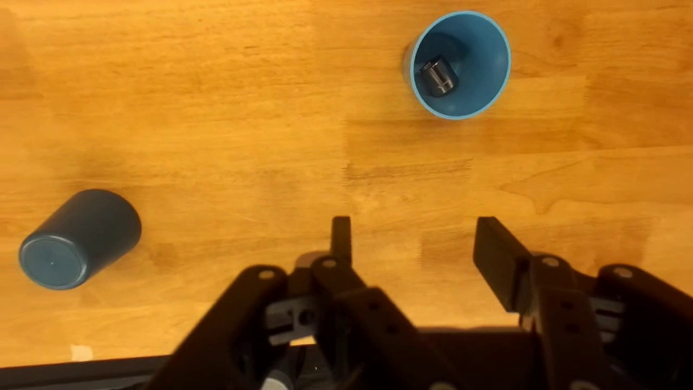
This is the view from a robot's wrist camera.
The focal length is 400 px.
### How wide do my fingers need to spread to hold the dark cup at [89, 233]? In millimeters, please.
65 millimeters.

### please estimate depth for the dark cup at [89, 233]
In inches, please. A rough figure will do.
13 inches.

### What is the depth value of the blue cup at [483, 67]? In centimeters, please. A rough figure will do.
33 centimeters.

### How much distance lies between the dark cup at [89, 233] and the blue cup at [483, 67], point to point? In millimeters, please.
359 millimeters.

